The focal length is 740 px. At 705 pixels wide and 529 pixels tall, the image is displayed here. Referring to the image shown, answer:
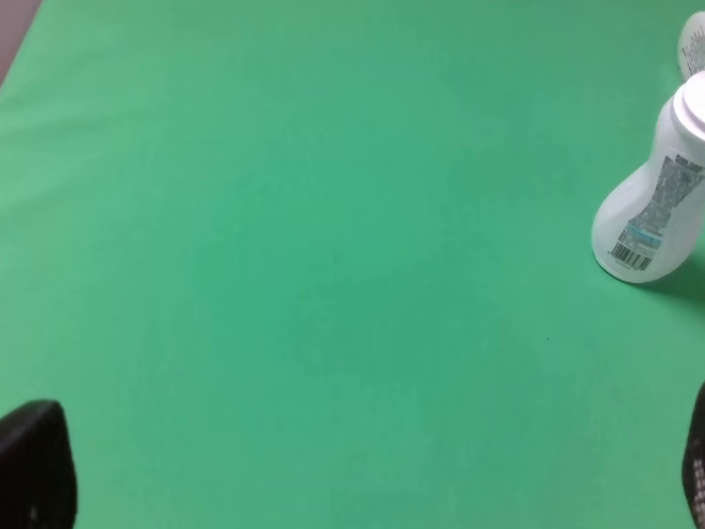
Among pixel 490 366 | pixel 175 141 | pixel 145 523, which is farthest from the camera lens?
pixel 175 141

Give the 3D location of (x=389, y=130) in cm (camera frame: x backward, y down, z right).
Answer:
(-45.5, -8.2, 2.3)

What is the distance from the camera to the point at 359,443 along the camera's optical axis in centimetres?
35.5

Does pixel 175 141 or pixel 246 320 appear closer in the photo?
pixel 246 320

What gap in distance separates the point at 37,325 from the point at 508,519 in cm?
24.9

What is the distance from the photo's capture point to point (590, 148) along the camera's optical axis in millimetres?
452

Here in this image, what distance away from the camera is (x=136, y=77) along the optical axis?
18.53 inches

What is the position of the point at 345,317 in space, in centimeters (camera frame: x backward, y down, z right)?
(-38.9, 2.8, -0.4)

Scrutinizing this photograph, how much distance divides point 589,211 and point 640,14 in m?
0.176

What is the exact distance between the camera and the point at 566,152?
450 mm

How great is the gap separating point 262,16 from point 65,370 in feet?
0.885

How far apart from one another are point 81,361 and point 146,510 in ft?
0.271

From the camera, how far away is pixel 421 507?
1.120 ft

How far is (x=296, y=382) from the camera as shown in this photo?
0.370m

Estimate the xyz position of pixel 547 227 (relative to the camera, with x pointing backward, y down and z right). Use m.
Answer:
(-0.422, -0.021, 0.110)

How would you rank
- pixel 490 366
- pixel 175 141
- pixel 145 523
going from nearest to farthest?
pixel 145 523 → pixel 490 366 → pixel 175 141

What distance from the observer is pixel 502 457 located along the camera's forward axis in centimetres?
35.4

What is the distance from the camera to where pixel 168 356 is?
375mm

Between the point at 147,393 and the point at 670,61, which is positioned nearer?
the point at 147,393

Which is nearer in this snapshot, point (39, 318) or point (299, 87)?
point (39, 318)

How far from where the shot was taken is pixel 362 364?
37.6 centimetres

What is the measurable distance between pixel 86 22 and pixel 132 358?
249mm

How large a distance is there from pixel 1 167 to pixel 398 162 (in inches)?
9.08
